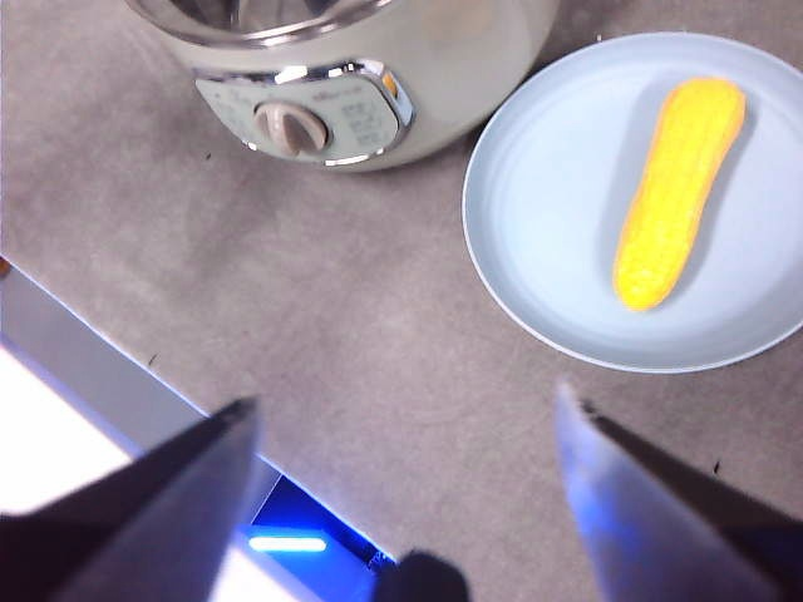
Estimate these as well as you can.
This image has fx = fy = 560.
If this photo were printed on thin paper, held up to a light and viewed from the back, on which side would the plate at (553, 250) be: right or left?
left
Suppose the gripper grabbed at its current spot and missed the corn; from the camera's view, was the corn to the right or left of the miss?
right
